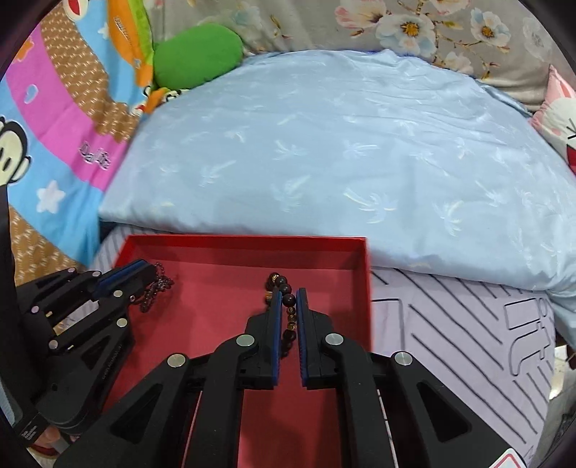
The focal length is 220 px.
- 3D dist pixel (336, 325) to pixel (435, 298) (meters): 0.094
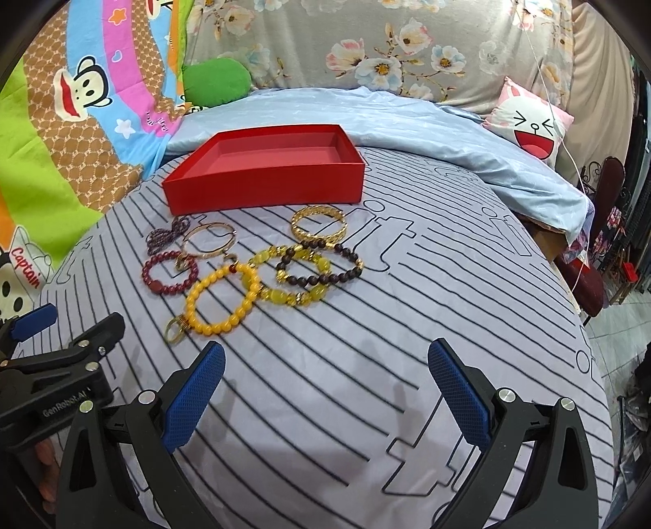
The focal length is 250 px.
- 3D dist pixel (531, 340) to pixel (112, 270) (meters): 0.419
